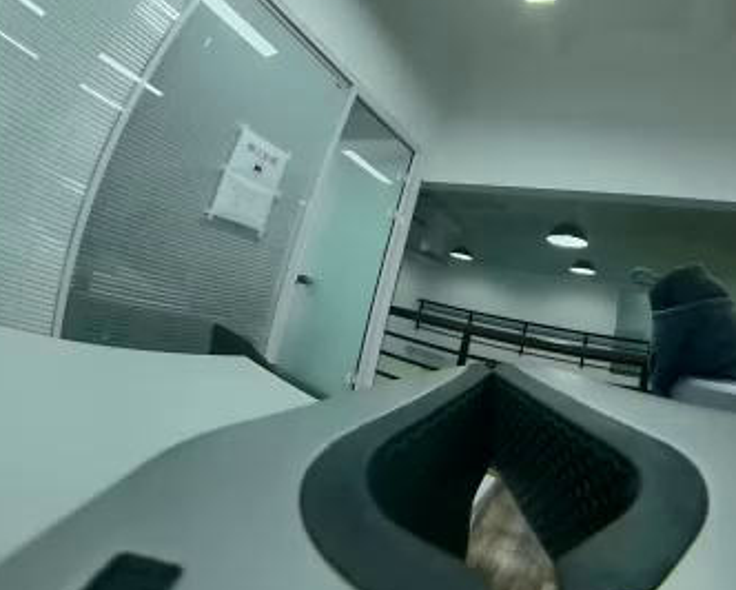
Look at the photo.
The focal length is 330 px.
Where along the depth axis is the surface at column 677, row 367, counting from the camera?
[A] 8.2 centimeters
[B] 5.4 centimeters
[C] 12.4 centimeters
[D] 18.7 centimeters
[C]
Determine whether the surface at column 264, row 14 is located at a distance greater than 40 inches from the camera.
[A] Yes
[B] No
[A]
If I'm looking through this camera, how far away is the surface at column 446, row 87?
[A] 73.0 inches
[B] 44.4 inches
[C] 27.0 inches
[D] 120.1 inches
[D]
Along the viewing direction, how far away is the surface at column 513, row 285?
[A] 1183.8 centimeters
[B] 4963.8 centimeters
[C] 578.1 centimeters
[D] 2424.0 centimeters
[C]
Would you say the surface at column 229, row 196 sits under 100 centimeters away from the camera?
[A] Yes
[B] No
[B]
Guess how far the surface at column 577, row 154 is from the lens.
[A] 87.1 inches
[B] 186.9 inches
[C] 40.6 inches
[A]
